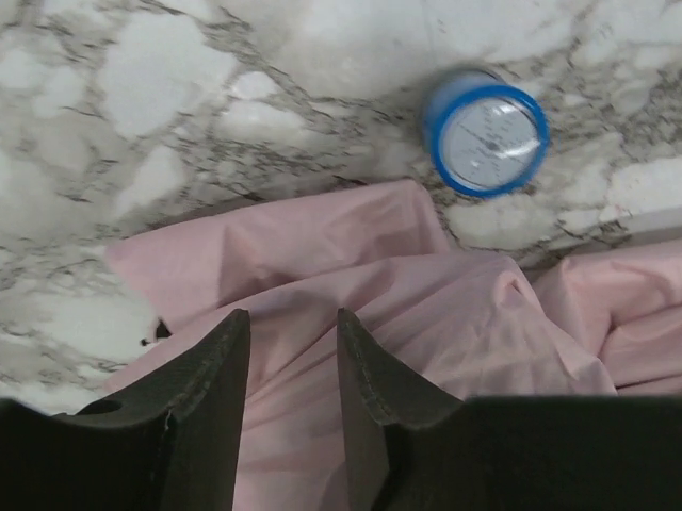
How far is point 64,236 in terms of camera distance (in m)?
0.21

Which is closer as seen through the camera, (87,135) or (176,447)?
(176,447)

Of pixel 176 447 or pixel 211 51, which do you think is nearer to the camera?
pixel 176 447

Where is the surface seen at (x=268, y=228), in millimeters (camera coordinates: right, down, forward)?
(-27, -10, 171)

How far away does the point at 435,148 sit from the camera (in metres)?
0.12

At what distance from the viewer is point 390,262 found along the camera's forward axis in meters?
0.16

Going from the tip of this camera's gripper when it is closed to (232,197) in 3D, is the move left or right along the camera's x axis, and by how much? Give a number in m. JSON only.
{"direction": "left", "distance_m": 0.030}

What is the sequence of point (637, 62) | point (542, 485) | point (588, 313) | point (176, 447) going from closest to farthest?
point (542, 485), point (176, 447), point (637, 62), point (588, 313)

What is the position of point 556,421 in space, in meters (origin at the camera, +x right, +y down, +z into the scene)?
(0.016, 0.012, 0.035)

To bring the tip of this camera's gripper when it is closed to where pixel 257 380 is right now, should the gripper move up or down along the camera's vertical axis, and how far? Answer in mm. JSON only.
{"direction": "down", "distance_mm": 25}

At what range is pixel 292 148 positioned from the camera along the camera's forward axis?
18.2 cm

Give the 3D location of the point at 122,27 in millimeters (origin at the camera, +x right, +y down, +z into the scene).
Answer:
(-83, -86, 170)

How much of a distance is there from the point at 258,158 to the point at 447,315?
97 mm

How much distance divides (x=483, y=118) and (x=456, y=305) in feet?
0.19

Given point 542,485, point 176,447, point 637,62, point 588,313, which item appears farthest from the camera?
point 588,313

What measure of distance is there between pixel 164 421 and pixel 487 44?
6.18 inches

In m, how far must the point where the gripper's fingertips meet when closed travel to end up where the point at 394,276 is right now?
0.04

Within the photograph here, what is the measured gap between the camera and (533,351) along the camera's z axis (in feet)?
0.45

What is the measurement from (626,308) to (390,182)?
10.1cm

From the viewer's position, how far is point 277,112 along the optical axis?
0.18 metres

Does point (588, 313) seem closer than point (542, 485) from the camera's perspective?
No

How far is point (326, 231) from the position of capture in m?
0.17

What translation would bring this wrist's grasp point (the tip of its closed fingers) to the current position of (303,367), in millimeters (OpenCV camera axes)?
(2, 20, 17)

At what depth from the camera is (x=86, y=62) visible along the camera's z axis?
6.93 inches

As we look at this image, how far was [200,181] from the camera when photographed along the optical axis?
0.628 feet

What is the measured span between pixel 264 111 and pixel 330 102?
0.03 metres

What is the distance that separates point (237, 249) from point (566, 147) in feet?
0.42
